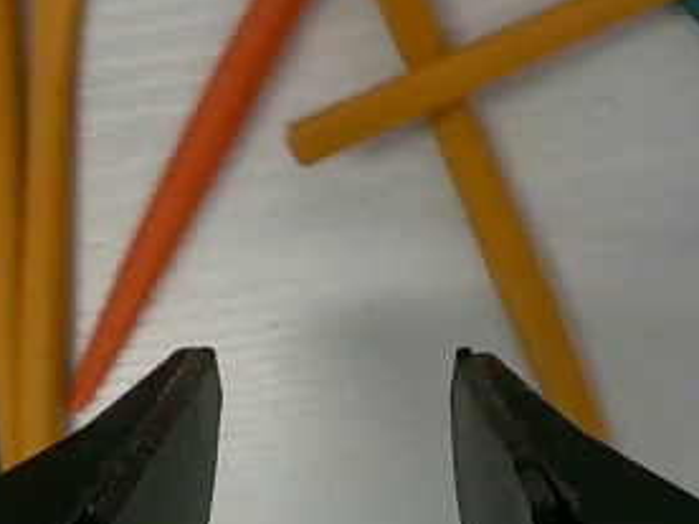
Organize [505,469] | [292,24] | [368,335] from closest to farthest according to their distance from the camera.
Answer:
[505,469], [292,24], [368,335]

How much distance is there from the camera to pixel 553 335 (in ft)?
0.575

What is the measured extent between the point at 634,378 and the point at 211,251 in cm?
7.9

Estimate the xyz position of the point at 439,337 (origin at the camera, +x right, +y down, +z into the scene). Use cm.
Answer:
(1.6, 1.4, 18.1)

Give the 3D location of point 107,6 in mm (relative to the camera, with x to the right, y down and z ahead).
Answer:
(-40, -43, 165)

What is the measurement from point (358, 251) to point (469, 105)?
0.033 m

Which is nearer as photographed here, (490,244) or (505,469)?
(505,469)

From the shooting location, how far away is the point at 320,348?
18.3 cm

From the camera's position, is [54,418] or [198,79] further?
[54,418]

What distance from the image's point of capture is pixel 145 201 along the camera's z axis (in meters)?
0.177

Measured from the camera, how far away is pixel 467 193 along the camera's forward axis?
0.547 ft

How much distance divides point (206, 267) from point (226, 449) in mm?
37

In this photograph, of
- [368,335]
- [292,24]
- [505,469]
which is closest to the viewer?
[505,469]

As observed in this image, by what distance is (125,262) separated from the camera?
0.588ft

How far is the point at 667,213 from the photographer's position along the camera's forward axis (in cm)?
16.9

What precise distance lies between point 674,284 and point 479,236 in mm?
35

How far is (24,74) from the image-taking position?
17.0cm

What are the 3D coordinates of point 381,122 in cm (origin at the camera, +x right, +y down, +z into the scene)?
(0.5, -2.2, 15.9)

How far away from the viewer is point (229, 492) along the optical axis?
7.73 inches

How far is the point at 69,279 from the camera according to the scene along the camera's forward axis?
0.183m

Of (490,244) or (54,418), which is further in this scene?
(54,418)

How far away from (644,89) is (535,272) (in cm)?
3.5

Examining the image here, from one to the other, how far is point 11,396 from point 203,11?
0.082 metres
